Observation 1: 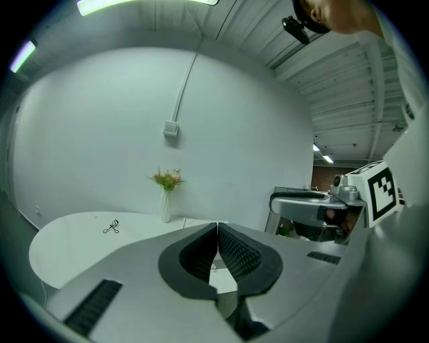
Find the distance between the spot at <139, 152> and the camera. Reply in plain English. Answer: The spot at <139, 152> is at a depth of 21.7 in.
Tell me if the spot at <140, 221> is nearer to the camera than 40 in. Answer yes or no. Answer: yes
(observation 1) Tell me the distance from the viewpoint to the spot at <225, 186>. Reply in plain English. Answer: The spot at <225, 186> appears at a camera distance of 30.1 in.
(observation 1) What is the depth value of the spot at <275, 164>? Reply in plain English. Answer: Relative to the camera, the spot at <275, 164> sits at a depth of 36.9 in.
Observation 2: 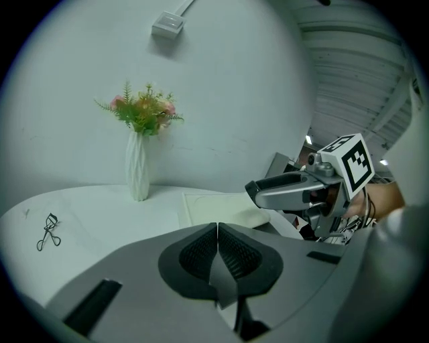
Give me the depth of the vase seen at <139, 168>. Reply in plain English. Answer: Relative to the camera, the vase seen at <139, 168> sits at a depth of 9.0 in.
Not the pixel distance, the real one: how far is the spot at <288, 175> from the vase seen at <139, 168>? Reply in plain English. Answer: The distance separating the spot at <288, 175> and the vase seen at <139, 168> is roughly 13.7 in.
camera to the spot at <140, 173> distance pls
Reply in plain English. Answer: From the lens, the spot at <140, 173> is about 9.3 in away.
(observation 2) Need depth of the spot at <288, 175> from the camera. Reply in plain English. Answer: In camera coordinates, the spot at <288, 175> has a depth of 6.9 in.
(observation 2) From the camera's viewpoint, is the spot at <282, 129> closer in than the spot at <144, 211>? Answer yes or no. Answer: no
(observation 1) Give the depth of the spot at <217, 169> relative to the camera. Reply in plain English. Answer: Relative to the camera, the spot at <217, 169> sits at a depth of 28.9 in.
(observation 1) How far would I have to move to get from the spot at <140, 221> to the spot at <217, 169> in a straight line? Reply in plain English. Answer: Straight-line distance, the spot at <140, 221> to the spot at <217, 169>: 23.6 in.
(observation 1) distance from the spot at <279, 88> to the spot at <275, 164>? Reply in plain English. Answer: From the spot at <279, 88> to the spot at <275, 164> it is 39.2 in.
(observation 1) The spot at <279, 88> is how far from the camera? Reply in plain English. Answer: The estimated depth of the spot at <279, 88> from the camera is 37.0 in.
